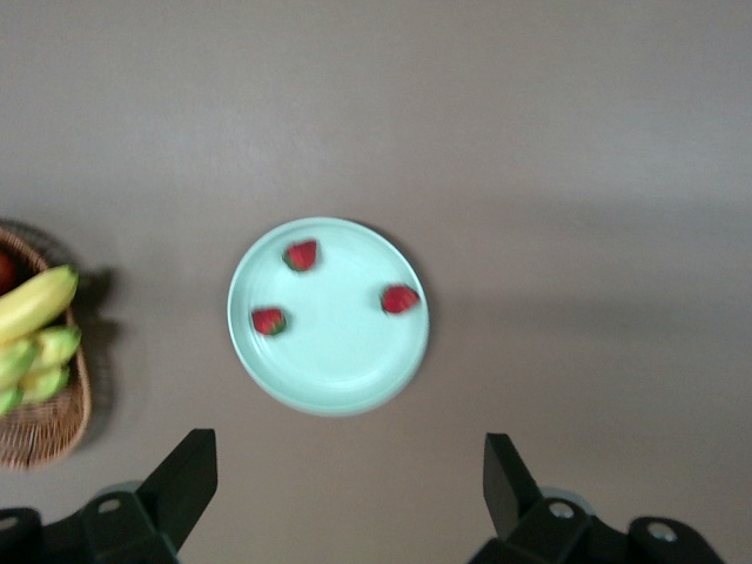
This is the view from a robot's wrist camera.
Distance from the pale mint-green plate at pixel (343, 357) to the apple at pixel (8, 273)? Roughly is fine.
about 347 millimeters
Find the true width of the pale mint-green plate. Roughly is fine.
about 200 millimeters
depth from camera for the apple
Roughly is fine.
about 453 millimeters
